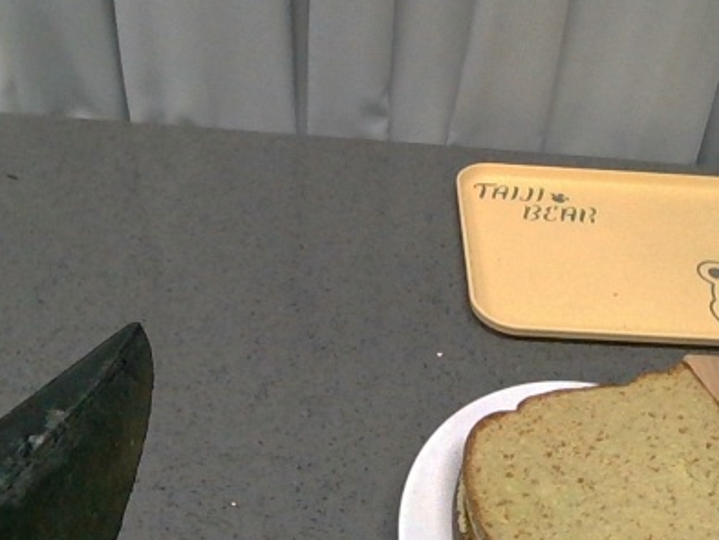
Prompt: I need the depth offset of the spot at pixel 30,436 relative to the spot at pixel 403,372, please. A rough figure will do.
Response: That's about -407 mm.

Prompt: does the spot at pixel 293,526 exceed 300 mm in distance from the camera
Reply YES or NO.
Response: YES

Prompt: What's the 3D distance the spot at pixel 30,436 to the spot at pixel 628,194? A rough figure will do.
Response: Just about 670 mm.

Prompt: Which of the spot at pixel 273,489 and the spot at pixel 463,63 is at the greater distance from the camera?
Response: The spot at pixel 463,63 sits farther back.

